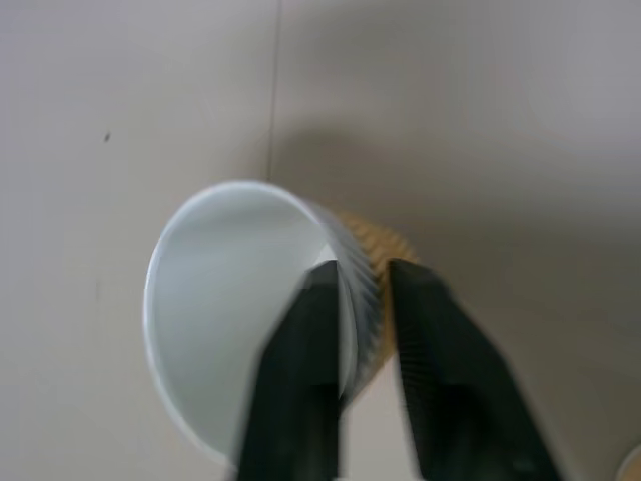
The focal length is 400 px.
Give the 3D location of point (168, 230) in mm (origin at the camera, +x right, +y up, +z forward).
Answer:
(-43, 3, 113)

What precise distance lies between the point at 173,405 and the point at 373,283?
0.065 metres

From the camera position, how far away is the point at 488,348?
0.220 feet

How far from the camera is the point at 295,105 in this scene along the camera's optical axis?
19.9 cm

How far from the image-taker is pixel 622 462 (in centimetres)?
12.8

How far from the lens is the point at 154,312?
11.8cm

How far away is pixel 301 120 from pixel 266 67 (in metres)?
0.038

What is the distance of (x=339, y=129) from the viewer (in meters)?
0.187

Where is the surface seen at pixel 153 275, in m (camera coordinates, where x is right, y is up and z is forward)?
(-0.049, -0.010, 0.117)

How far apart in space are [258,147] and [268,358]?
163mm

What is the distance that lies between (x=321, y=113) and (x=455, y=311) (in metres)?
0.143

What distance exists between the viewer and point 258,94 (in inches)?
8.31

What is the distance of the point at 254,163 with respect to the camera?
214 millimetres

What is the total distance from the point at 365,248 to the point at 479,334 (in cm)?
3.8

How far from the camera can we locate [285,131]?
7.99 inches

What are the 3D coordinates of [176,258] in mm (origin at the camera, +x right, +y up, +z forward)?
(-43, -5, 118)

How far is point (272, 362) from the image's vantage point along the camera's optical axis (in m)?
0.067

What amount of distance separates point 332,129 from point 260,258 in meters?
0.084
